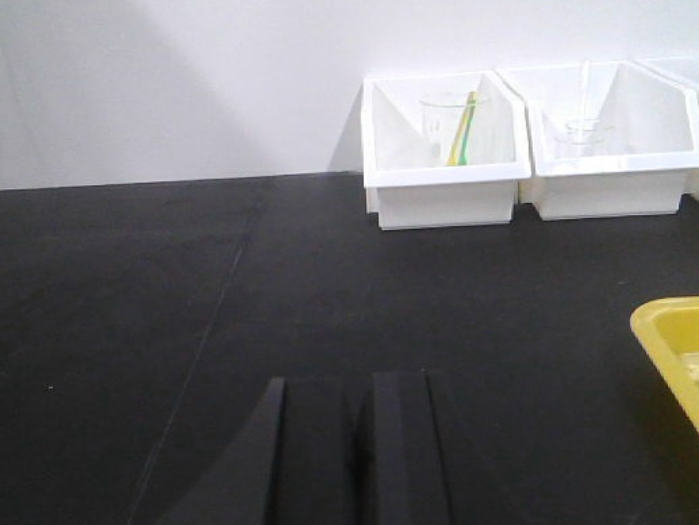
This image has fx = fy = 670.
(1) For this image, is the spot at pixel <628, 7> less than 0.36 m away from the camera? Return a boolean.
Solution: false
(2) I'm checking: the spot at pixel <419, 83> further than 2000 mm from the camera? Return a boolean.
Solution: false
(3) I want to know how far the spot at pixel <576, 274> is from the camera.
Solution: 54.8 cm
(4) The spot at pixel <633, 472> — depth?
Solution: 34.2 cm
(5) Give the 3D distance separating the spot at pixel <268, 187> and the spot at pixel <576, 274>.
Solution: 40.2 cm
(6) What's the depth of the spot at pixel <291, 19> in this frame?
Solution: 77.5 cm
